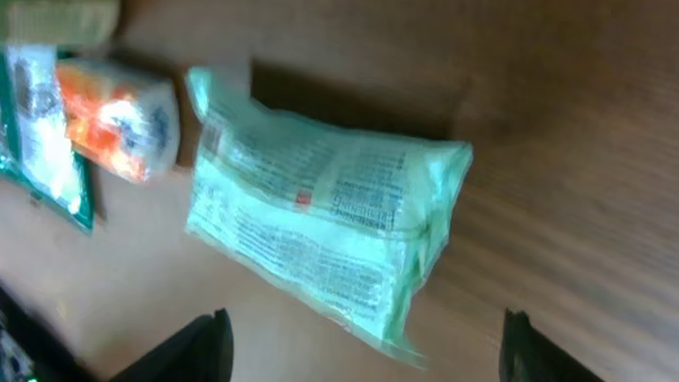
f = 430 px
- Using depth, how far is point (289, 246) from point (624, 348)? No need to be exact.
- 11 cm
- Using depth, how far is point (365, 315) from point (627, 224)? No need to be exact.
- 8 cm
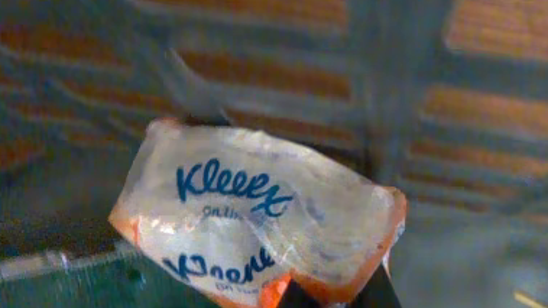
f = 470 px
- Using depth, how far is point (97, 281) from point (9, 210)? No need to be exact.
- 4 cm
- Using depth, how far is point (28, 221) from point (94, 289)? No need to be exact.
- 3 cm
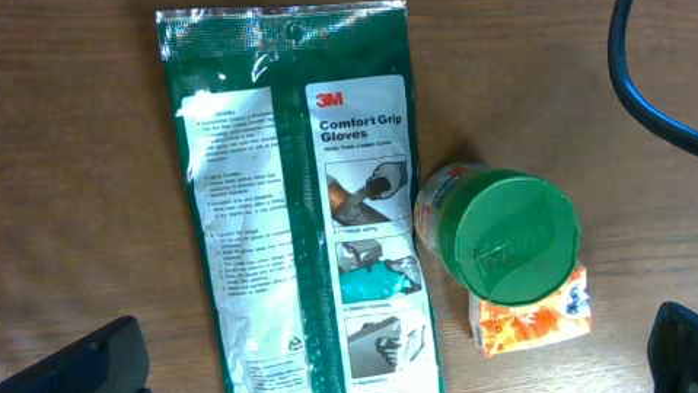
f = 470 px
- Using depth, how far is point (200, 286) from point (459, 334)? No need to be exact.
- 17 cm
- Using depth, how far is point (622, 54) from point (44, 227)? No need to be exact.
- 37 cm
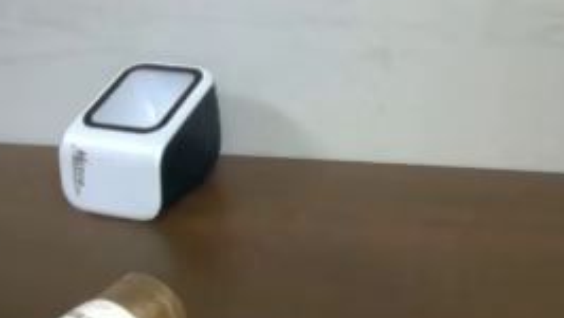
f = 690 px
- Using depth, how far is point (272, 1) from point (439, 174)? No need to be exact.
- 20 cm
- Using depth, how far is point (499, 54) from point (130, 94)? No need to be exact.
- 30 cm
